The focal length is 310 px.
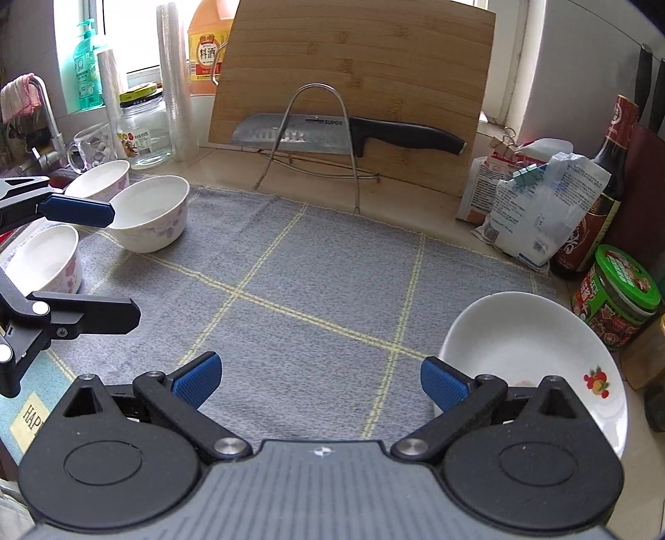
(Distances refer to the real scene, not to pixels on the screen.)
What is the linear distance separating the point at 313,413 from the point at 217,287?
147 millimetres

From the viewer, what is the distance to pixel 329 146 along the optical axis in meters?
0.34

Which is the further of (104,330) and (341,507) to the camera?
(104,330)

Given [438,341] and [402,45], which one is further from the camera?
[402,45]

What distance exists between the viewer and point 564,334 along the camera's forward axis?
0.670 feet

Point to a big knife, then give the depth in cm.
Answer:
[345,133], 32.1 cm

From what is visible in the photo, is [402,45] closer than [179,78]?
Yes

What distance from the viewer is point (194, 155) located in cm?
48.8

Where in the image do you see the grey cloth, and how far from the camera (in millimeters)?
(315,290), 276 millimeters

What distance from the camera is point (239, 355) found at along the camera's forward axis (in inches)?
8.95

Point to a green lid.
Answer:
(629, 276)

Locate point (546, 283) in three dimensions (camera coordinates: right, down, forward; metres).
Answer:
(0.262, -0.001, 0.290)

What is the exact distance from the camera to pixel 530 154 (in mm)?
290

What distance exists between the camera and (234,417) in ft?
0.63

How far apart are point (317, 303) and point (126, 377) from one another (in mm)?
174

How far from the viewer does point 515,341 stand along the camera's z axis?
0.22 m

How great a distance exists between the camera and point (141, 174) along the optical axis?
0.44 metres

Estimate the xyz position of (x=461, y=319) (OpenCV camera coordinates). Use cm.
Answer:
(9.8, 2.5, 20.1)

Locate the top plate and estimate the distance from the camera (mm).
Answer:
(528,344), 218 mm

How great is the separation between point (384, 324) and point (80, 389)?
0.731 feet

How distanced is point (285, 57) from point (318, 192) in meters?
0.19
